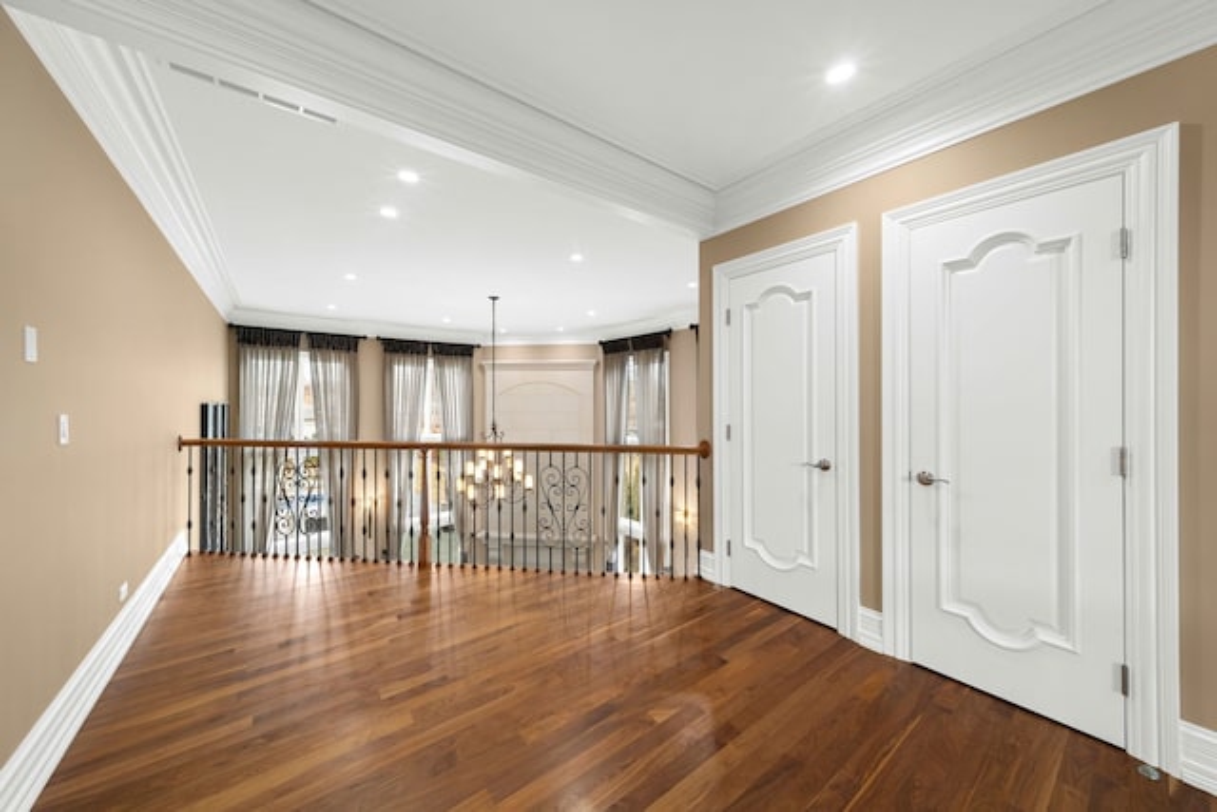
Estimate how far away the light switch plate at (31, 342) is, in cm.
168.6
